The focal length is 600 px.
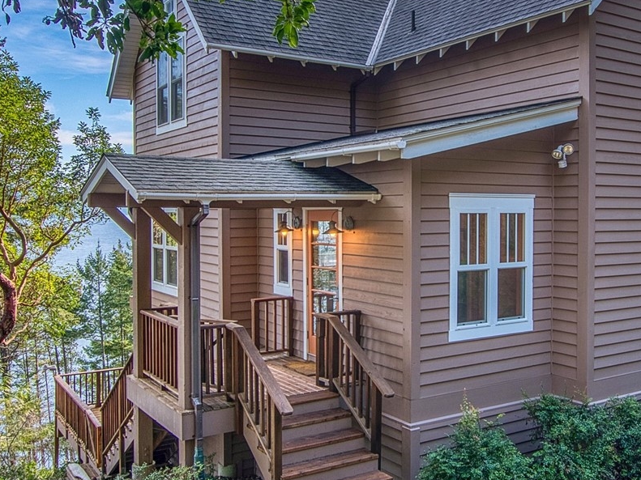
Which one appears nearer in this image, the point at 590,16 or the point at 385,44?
the point at 590,16

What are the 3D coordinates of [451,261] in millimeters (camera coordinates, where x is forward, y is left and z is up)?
(7340, -1659, -267)

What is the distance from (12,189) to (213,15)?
5.37m

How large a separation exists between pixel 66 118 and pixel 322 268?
28.4 feet

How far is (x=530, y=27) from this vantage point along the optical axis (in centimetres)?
803

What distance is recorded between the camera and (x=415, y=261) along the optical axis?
7025 millimetres

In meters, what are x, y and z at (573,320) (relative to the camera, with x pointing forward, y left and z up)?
(7.82, -3.43, -1.09)

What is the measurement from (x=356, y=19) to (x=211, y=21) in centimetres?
315

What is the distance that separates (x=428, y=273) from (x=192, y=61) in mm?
6311

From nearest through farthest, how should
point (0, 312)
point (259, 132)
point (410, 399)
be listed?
1. point (410, 399)
2. point (259, 132)
3. point (0, 312)

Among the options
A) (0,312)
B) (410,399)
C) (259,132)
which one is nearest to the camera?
(410,399)

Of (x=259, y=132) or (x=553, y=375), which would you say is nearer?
(x=553, y=375)

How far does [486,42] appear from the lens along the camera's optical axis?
882cm

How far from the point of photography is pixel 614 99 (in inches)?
310

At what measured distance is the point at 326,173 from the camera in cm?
801

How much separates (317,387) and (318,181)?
8.79 feet

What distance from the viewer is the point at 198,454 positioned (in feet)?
23.7

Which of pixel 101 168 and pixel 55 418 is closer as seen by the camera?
pixel 101 168

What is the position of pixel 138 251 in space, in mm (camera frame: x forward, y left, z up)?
(8485, 2446, -148)

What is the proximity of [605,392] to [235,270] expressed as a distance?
605 cm

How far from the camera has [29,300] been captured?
14756 millimetres

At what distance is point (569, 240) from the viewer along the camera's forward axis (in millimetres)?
7896

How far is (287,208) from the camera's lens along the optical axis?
8.29 metres
